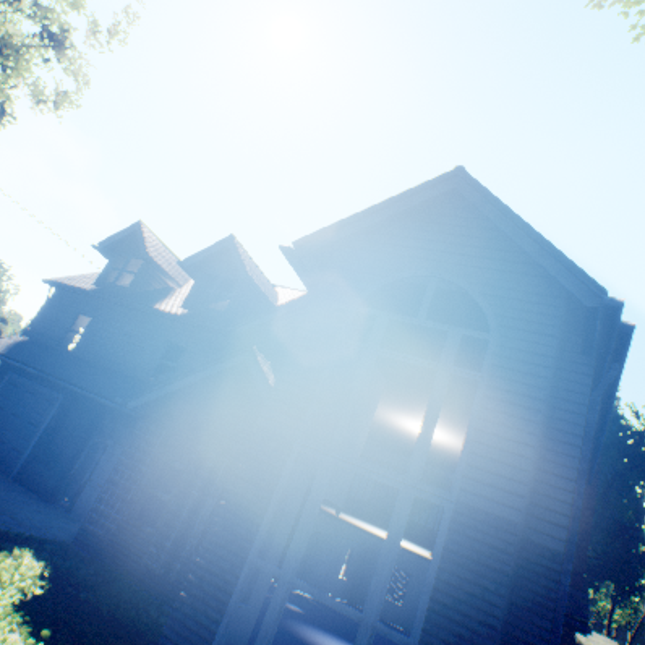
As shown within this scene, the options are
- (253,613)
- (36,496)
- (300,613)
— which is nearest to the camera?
(253,613)

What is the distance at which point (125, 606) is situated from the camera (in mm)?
9467

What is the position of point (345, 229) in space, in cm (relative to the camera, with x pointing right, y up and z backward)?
(44, 176, -945)

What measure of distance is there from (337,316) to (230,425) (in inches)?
212

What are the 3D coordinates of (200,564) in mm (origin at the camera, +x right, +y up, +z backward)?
(-1791, -3480, -8103)

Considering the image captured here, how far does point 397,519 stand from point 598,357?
454 cm

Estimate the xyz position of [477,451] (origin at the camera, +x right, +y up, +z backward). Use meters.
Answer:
(2.15, -1.73, -7.51)

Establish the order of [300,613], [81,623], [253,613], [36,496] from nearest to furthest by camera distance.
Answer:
[81,623] < [253,613] < [36,496] < [300,613]

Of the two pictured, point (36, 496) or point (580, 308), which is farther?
point (36, 496)

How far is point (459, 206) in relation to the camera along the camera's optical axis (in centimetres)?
949

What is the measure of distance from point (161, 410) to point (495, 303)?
31.1 ft

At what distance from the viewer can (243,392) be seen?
13.5 metres

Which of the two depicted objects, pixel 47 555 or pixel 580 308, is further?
pixel 47 555

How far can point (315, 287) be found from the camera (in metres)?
10.6

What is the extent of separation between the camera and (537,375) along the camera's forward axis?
7.69m

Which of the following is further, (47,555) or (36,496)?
(36,496)

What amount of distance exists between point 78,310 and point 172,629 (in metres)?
15.9

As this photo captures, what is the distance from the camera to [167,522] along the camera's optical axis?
12625 mm

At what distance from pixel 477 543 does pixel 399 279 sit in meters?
4.22

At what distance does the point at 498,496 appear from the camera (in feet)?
23.6

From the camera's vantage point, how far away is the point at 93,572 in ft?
37.7

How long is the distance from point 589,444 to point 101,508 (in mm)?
11061

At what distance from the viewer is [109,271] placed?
22168 mm
